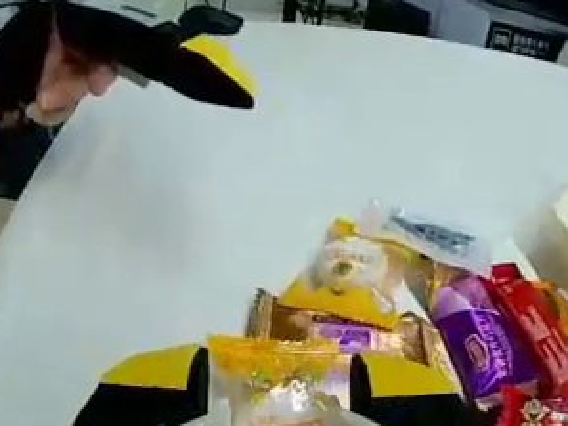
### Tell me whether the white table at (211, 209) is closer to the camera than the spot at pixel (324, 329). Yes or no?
No.

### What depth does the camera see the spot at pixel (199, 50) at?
0.18 m.

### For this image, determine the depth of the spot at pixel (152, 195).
0.24 m.

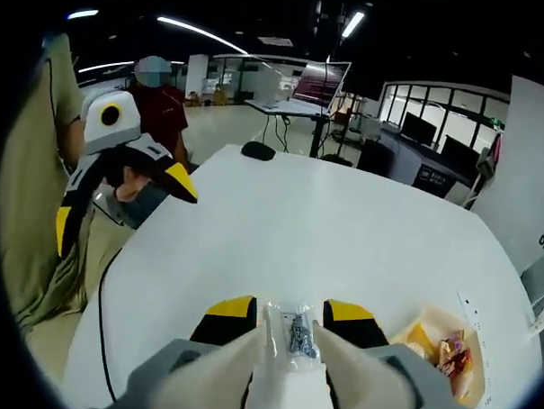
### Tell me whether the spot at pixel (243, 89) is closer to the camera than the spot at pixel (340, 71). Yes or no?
No.

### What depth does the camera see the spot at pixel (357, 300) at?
0.20 m.

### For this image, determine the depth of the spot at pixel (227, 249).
0.24 m.

